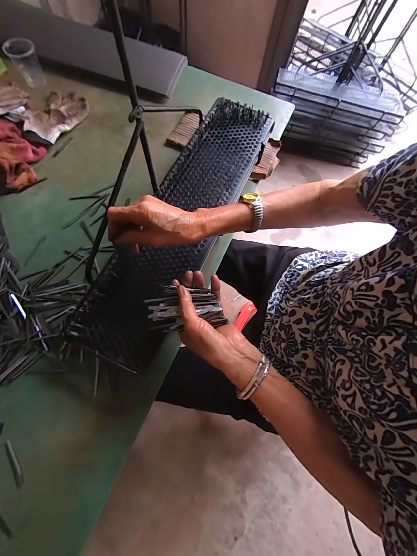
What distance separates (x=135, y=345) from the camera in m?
0.37

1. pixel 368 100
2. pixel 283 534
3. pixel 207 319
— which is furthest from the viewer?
pixel 368 100

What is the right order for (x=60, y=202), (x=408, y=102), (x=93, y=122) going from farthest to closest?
(x=408, y=102) → (x=93, y=122) → (x=60, y=202)

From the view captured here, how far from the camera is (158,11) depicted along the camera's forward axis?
1000 millimetres

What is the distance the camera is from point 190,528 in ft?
2.55

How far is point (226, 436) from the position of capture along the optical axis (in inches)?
35.64

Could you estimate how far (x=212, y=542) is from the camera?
0.77 m

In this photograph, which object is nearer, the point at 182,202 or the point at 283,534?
the point at 182,202

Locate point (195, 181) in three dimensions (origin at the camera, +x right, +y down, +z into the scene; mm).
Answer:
(-27, -197, 469)

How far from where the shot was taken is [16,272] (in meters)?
0.44

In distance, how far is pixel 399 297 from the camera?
8.29 inches

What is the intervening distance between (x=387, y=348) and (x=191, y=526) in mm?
995

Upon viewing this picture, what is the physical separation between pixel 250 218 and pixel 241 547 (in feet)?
3.51

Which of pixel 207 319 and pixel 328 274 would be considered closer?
pixel 207 319

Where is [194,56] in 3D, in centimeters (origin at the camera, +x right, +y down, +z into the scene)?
(-7.0, -112.2, 116.8)

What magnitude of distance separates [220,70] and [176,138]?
3.418 ft

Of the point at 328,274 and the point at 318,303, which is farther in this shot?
the point at 328,274

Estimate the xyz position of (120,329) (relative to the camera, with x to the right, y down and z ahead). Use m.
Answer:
(-0.141, 0.083, 0.370)

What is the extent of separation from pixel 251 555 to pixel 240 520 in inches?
3.51

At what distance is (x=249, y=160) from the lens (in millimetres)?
494

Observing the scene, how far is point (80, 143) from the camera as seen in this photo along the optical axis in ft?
1.85

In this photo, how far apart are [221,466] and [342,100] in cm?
163.6

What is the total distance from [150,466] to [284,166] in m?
1.58
